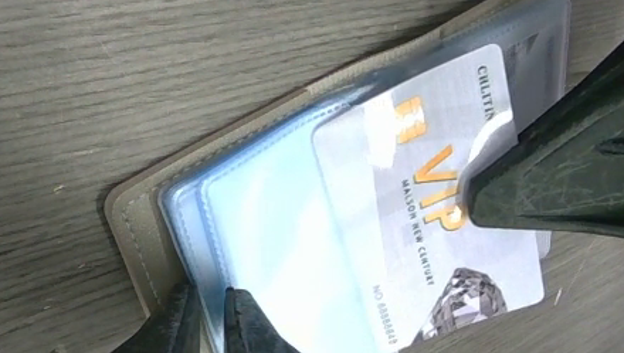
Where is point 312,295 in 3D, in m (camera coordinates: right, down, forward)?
(0.000, 0.032, 0.164)

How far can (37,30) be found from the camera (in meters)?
0.108

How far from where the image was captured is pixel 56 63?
0.367ft

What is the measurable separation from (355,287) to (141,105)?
0.081 meters

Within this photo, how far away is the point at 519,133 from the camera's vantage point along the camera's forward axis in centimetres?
18.2

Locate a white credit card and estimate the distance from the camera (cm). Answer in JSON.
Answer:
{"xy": [426, 217], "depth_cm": 17.8}

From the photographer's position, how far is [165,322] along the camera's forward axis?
11.1 centimetres

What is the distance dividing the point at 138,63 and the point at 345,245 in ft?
0.246

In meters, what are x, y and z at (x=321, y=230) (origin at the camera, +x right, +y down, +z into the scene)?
(0.002, 0.014, 0.161)

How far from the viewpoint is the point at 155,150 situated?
132 millimetres

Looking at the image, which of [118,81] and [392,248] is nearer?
[118,81]

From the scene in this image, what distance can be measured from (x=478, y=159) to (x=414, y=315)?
0.050 m

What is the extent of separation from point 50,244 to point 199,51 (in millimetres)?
52

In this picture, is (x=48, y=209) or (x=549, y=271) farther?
(x=549, y=271)

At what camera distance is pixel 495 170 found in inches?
6.90

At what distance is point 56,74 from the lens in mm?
112

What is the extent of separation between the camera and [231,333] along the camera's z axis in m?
0.109

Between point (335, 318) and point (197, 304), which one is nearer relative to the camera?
point (197, 304)
